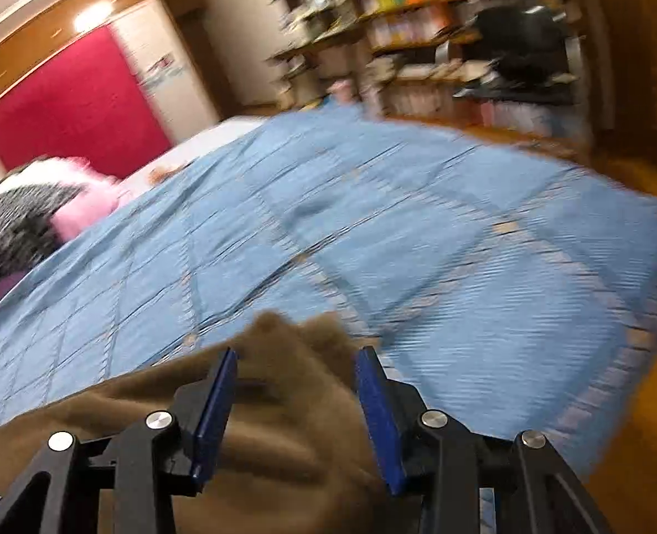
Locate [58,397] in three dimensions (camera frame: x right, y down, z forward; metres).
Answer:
(-0.323, 0.161, 0.294)

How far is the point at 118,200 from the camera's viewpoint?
171.9 centimetres

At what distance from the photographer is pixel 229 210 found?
19.59 inches

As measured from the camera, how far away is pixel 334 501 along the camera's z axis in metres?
0.12

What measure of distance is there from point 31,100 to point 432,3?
3.74 meters

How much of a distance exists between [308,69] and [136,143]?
197.5 centimetres

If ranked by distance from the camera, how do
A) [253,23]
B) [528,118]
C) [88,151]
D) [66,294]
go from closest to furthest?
[66,294], [528,118], [88,151], [253,23]

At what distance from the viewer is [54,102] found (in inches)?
91.57

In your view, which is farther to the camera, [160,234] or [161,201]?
[161,201]

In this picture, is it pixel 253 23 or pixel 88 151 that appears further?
pixel 253 23

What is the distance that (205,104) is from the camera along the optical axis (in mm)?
3520

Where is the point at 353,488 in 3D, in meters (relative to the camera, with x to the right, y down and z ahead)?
(0.013, 0.094, 0.124)

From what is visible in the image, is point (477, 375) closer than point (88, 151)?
Yes

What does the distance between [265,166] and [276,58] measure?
10.035ft

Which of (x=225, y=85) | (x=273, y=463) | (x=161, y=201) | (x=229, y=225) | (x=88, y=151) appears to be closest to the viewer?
(x=273, y=463)

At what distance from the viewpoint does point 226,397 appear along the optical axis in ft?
0.30

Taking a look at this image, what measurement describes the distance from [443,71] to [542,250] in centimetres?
206.6

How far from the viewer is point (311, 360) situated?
0.591ft

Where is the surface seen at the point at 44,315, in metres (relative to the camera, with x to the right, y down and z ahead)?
(-0.553, 0.096, 0.491)

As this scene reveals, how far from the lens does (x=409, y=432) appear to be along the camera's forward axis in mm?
74

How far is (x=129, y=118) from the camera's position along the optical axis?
2.84m

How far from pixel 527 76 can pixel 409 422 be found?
130.1 cm

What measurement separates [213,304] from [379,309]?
0.17 m
